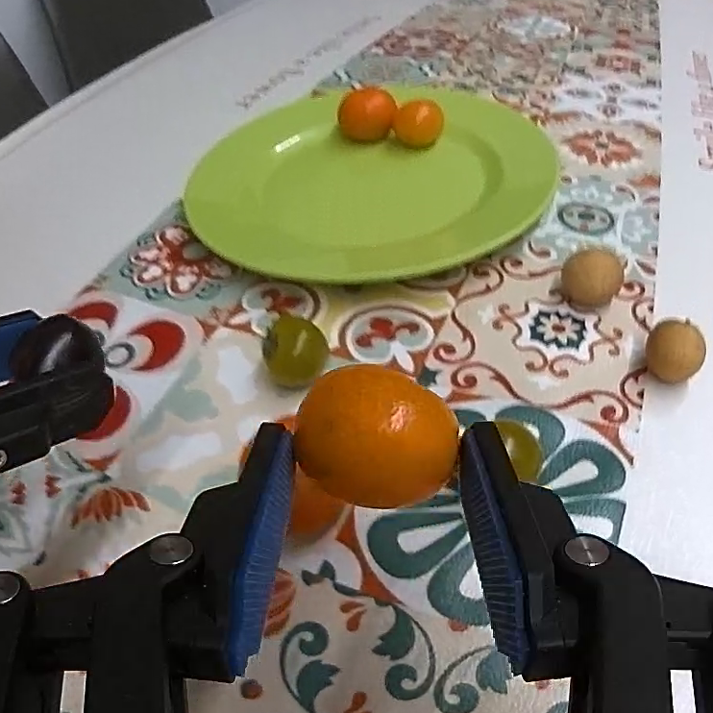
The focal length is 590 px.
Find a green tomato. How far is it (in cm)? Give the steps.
Location: (296, 352)
Edges: (277, 382), (311, 321)
Size in pixels = √((311 - 277)² + (382 - 321)²) = 70 px
True size ≈ 2.8 cm
Depth = focal length · true size / size in pixels = 590 · 2.8 / 70 = 23.6 cm
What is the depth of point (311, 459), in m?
0.116
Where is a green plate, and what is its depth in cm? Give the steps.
Location: (290, 200)
Edges: (183, 200), (557, 173)
Size in pixels = √((557 - 183)² + (200 - 173)²) = 375 px
True size ≈ 21.4 cm
Depth = focal length · true size / size in pixels = 590 · 21.4 / 375 = 33.7 cm
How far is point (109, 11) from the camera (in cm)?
100.2
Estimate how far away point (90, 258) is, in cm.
33.2
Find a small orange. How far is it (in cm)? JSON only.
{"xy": [376, 438], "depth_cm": 11.0}
